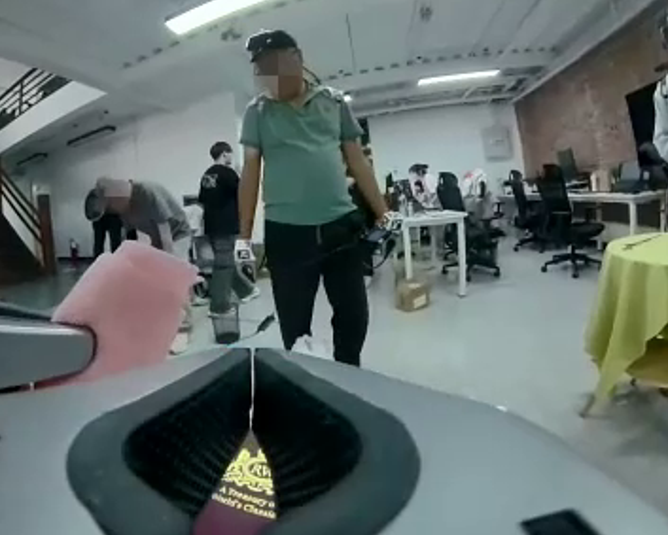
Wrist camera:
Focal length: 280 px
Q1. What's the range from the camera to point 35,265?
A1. Estimated at 318.5 centimetres.

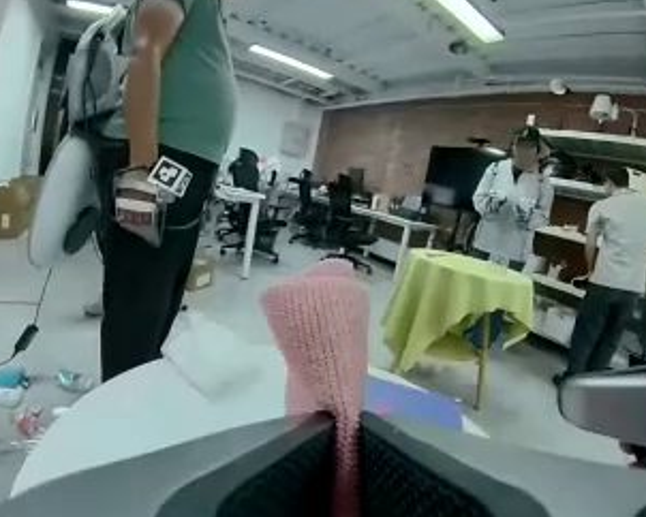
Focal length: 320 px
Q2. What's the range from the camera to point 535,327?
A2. Estimated at 235.5 centimetres.

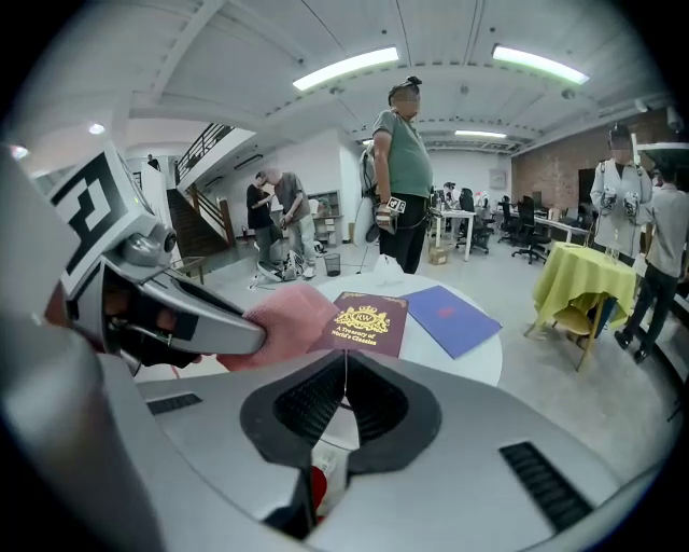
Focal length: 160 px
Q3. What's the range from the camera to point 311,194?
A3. Estimated at 385.3 centimetres.

